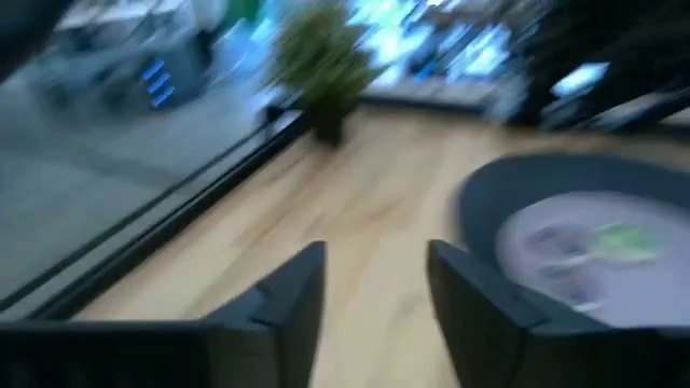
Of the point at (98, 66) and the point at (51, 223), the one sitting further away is the point at (98, 66).
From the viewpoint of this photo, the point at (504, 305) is 6 centimetres away.
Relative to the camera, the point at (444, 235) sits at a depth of 39 centimetres.
